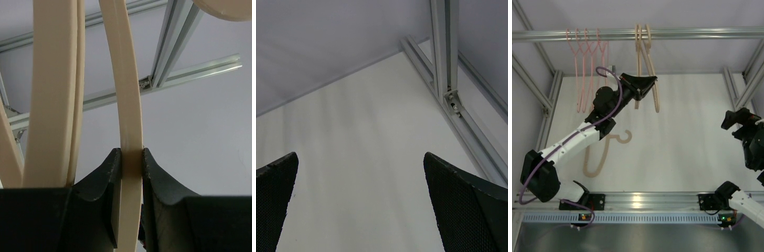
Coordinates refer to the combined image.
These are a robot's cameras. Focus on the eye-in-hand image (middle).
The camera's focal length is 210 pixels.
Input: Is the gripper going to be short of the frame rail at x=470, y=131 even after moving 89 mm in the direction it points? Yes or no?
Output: yes
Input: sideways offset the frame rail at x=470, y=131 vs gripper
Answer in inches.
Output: right: 9.5 in
